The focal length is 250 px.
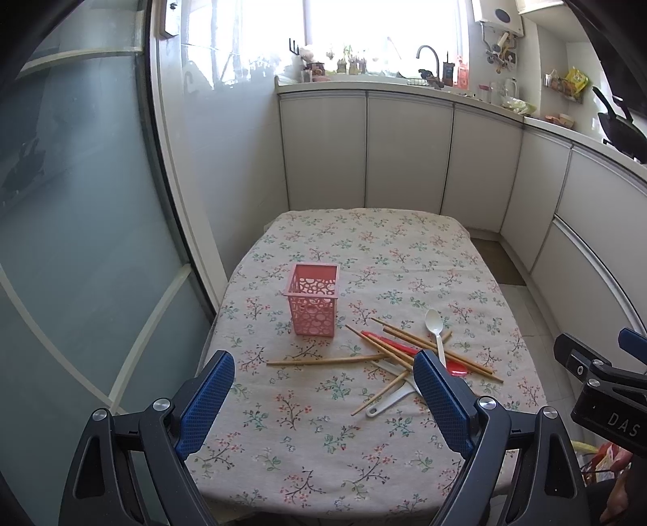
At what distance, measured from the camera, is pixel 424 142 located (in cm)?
94.4

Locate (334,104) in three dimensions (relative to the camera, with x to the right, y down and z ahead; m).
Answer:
(0.043, -0.796, 0.897)

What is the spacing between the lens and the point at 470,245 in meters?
0.618

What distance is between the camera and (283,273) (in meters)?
0.549

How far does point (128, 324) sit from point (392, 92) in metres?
1.187

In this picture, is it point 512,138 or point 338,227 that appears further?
point 512,138

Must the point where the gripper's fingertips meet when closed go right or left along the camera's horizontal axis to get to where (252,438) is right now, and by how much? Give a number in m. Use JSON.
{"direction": "left", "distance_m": 0.099}

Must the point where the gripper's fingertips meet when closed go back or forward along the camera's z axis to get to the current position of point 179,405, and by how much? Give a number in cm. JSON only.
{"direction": "back", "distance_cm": 6.2}

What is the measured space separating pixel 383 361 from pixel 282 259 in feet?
1.119

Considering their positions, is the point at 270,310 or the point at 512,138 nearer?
the point at 270,310

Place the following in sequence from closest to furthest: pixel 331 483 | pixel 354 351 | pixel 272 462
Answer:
pixel 331 483 → pixel 272 462 → pixel 354 351

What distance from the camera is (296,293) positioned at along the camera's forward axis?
1.149ft

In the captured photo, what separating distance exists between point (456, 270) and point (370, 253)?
218 mm

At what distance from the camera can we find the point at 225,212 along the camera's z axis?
0.680 metres

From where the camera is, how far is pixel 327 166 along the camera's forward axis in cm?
110.7

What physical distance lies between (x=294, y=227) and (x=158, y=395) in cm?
55.6

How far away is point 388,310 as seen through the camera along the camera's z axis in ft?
1.496

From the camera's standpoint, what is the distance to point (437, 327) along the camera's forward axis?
408mm

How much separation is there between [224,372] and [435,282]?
1.658 feet

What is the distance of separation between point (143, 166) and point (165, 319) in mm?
223

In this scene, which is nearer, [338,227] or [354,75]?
[338,227]

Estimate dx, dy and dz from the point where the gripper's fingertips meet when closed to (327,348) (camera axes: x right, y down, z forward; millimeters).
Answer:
(5, 71, 267)

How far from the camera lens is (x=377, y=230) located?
0.679 m

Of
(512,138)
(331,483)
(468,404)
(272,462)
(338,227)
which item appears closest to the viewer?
(468,404)

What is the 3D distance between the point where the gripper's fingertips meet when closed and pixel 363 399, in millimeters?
245

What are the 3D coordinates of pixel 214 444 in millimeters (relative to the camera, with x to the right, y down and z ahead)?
(-153, 223, 269)

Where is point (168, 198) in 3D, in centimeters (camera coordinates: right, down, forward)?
(-23.1, -12.6, 29.8)
